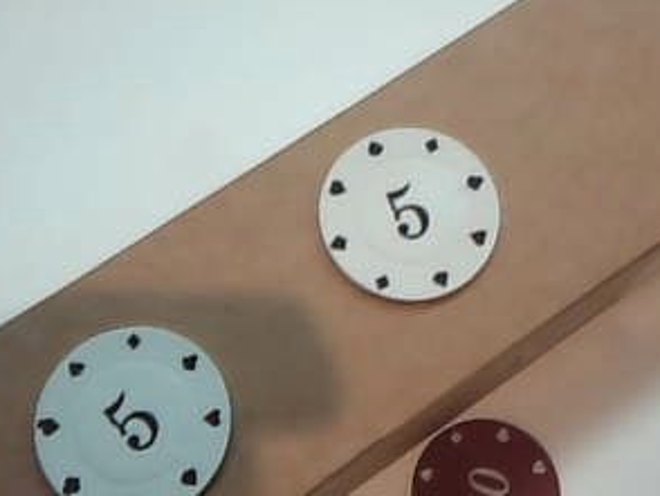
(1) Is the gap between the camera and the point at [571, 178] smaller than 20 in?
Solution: yes
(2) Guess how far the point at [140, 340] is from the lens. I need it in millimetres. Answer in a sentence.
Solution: The point at [140, 340] appears at a camera distance of 207 mm.
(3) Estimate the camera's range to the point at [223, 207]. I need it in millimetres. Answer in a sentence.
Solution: The camera is separated from the point at [223, 207] by 218 mm.
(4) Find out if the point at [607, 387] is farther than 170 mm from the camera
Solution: yes
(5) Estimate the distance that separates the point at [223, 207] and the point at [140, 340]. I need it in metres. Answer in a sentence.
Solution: The 3D distance between the point at [223, 207] and the point at [140, 340] comes to 0.033 m.
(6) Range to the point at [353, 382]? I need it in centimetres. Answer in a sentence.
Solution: The point at [353, 382] sits 20.7 cm from the camera.
